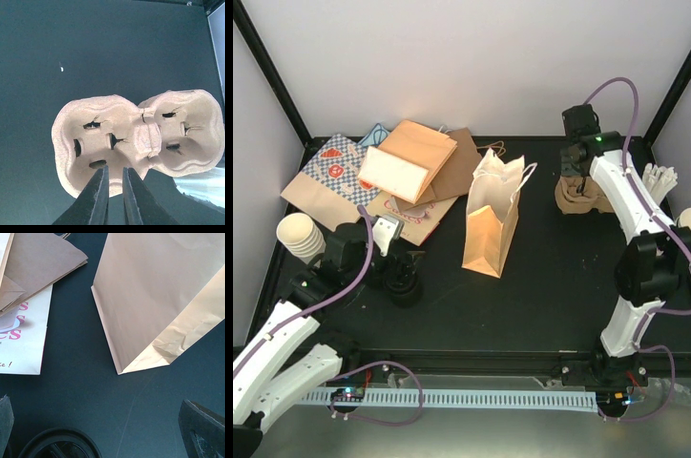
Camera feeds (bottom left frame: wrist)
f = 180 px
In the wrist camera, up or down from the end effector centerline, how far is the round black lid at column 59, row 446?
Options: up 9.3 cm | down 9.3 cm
down 9.3 cm
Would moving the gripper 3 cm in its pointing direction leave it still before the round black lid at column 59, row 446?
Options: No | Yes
Yes
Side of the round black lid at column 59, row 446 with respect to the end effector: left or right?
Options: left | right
left
